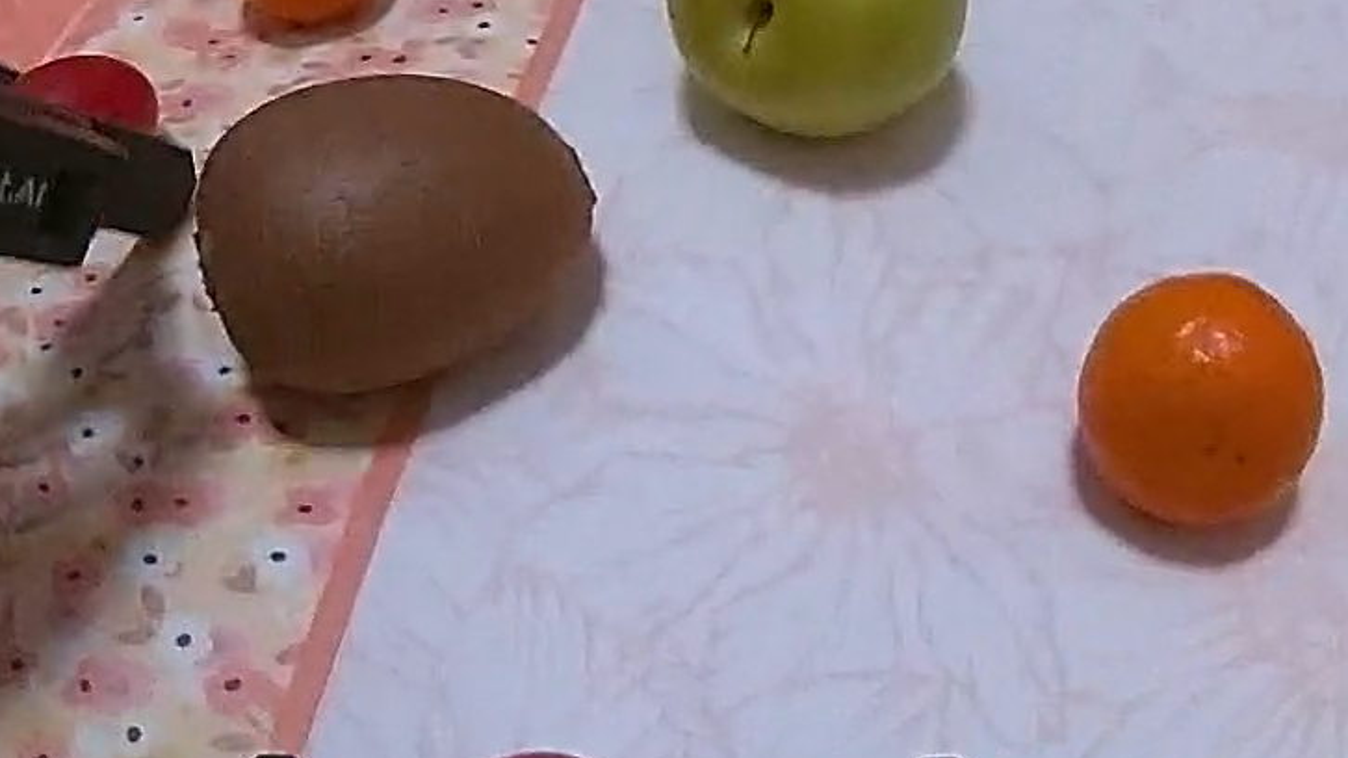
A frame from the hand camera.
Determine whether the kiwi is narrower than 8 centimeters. yep
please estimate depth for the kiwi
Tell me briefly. Roughly 20.4 centimeters.
